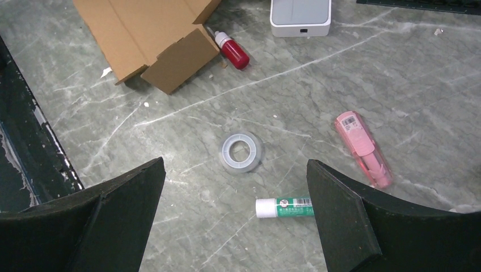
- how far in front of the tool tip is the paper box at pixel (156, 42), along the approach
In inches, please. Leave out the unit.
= 7.3
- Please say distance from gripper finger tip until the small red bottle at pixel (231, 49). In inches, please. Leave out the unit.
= 7.5
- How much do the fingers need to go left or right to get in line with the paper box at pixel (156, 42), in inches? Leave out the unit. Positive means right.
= -3.9
